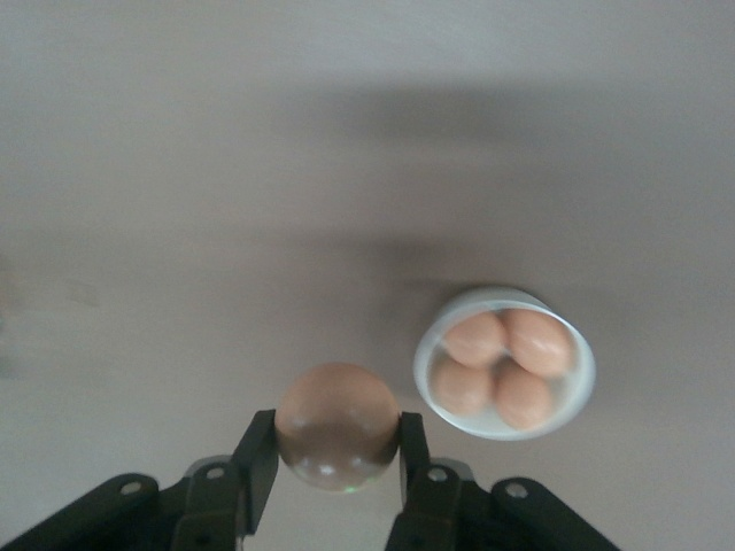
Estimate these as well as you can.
[request] Checking: how far is the egg from my camera right now in cm? Digits only.
[reply] 13.7
[request] Planning a pinch grasp: is the egg narrower than the 6.4 cm finger gap?
[reply] yes
